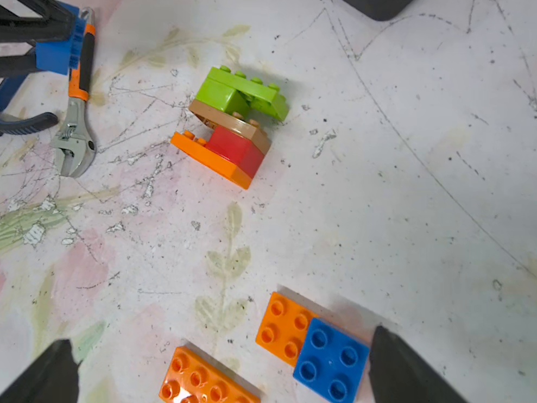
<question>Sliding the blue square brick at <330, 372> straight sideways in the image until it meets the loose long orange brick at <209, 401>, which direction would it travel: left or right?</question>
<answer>left</answer>
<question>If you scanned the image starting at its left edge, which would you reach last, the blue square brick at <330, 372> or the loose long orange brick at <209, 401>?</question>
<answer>the blue square brick</answer>
